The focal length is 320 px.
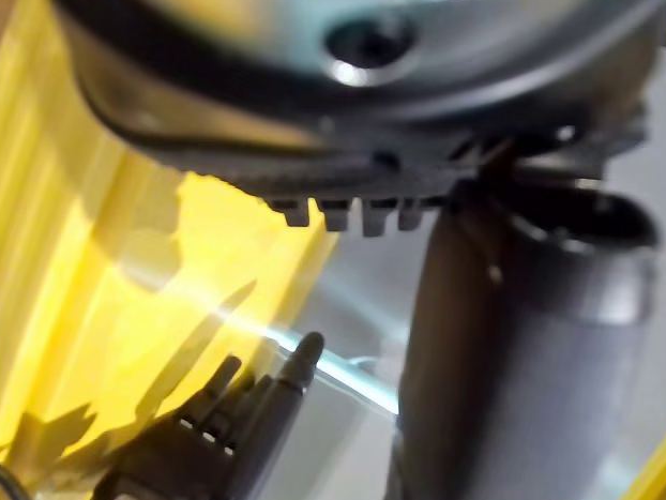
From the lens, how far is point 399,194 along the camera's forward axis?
0.067m

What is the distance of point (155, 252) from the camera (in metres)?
0.122

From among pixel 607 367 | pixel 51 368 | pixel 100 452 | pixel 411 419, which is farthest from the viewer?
pixel 100 452

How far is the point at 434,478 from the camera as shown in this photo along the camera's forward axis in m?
0.059

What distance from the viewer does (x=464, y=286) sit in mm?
49

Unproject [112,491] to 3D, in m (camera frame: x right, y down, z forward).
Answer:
(-0.105, 0.115, 0.149)

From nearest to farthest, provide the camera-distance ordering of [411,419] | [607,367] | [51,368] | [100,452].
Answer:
[607,367] → [411,419] → [51,368] → [100,452]

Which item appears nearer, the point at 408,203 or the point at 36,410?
the point at 408,203

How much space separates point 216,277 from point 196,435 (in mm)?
90

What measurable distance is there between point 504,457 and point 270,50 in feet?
0.224

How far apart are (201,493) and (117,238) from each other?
0.137 metres

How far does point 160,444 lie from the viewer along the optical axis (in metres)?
0.169

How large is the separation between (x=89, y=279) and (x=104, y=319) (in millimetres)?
20

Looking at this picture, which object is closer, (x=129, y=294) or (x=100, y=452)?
(x=129, y=294)

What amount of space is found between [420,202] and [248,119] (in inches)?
1.81

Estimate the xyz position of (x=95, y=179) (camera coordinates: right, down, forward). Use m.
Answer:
(-0.060, -0.018, 0.086)

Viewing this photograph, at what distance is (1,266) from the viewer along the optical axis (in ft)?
0.271

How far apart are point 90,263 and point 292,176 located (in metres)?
0.076

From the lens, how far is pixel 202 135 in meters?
0.050

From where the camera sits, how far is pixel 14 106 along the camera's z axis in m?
0.072

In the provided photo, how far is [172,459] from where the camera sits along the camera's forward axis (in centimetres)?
16.5

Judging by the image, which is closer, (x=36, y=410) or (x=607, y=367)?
(x=607, y=367)

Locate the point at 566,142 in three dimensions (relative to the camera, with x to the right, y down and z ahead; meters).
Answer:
(0.035, -0.016, 0.047)
